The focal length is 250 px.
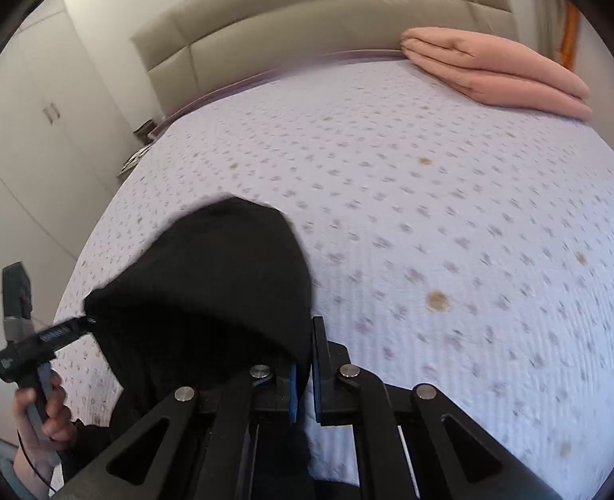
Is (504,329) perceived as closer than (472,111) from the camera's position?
Yes

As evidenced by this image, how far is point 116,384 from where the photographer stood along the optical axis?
0.194m

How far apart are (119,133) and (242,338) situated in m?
1.791

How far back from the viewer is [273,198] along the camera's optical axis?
321mm

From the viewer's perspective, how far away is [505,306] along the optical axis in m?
0.169

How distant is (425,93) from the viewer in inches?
17.82

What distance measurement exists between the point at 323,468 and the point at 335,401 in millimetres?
134

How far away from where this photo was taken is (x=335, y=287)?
23.0cm

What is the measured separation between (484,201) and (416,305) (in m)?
0.166

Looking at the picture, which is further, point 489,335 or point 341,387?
point 489,335

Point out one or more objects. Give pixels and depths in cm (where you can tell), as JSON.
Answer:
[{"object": "folded pink blanket", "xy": [499, 77]}, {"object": "beige headboard", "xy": [267, 37]}, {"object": "quilt", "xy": [427, 233], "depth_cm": 23.7}]

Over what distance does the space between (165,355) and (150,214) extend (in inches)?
13.51

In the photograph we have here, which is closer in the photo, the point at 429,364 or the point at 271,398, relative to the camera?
the point at 271,398

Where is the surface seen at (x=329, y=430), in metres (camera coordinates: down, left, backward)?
(0.137, -0.018, -0.151)

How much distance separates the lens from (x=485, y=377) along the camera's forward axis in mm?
141

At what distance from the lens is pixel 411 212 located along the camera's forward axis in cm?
25.7

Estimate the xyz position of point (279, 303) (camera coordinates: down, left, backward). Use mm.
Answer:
(26, 13, -117)

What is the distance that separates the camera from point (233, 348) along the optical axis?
0.497 ft
